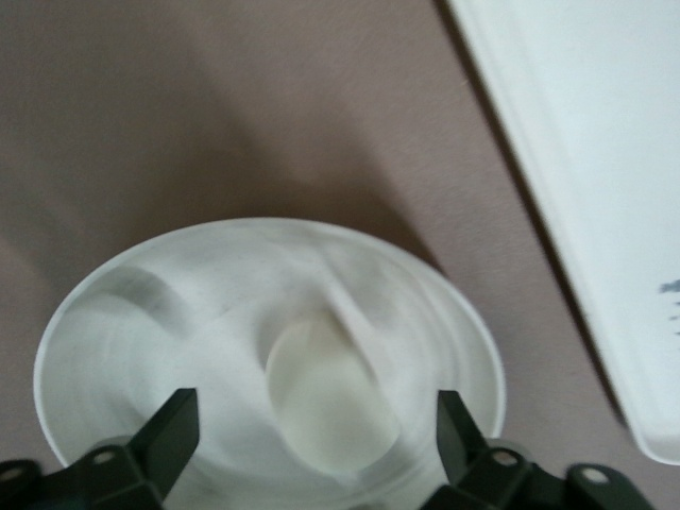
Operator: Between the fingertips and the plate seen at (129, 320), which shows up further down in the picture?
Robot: The fingertips are further down in the picture.
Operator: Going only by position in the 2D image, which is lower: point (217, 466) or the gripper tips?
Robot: In the 2D image, point (217, 466) appears lower than the gripper tips.
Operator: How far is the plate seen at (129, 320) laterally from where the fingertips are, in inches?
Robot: It comes to 3.1 inches to the left.
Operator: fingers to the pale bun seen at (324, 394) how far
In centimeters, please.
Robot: About 1.0 centimeters.
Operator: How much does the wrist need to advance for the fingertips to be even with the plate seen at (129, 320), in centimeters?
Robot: Close to 0.9 centimeters.
